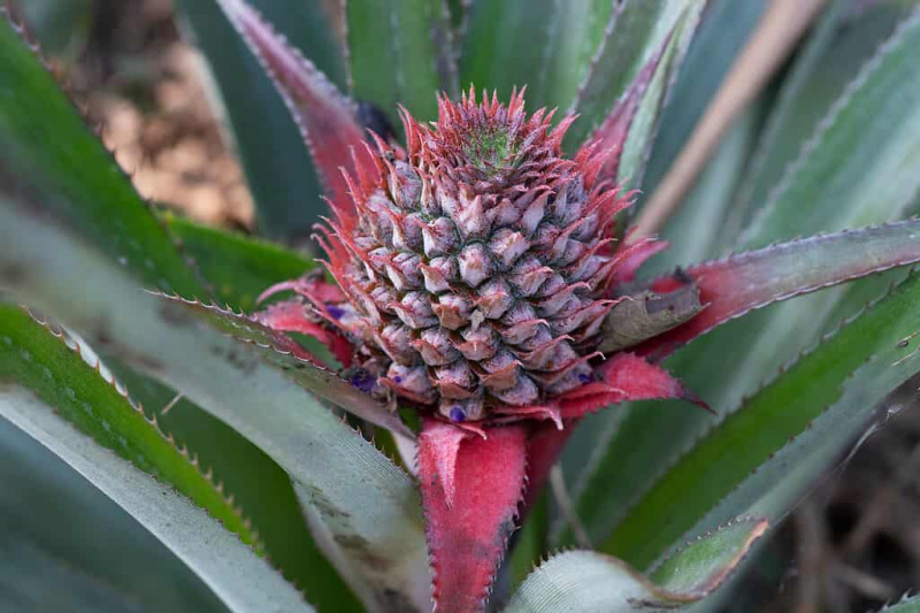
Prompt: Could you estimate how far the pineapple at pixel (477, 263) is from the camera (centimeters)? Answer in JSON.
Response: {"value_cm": 38.4}

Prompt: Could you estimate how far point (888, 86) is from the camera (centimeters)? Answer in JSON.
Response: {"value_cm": 51.8}

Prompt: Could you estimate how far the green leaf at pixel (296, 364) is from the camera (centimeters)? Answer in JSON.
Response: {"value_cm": 35.7}

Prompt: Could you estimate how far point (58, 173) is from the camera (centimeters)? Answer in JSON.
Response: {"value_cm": 44.2}

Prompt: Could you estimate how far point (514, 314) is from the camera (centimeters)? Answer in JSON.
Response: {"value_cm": 39.0}

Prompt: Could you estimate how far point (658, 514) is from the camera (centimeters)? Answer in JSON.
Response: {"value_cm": 49.0}

